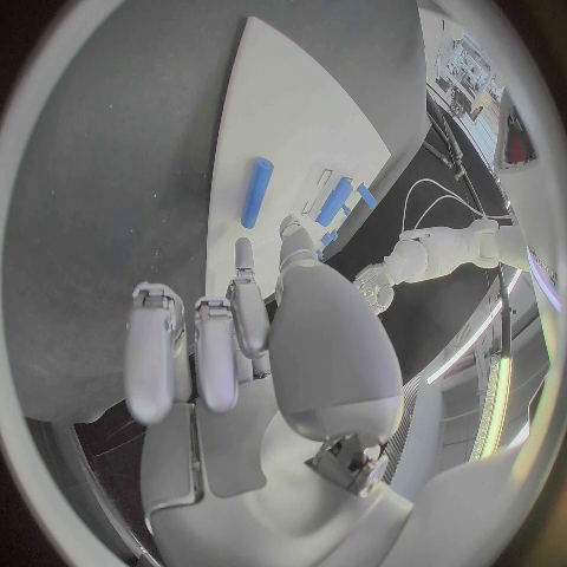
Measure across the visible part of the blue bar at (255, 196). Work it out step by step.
Physical size ≈ 5.1 cm
Edges: (248, 228), (265, 159)
Size in the image = √((265 − 248)² + (228 − 159)²) = 71 px
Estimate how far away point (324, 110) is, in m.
0.104
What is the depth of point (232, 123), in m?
0.076
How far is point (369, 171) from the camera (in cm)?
26.2
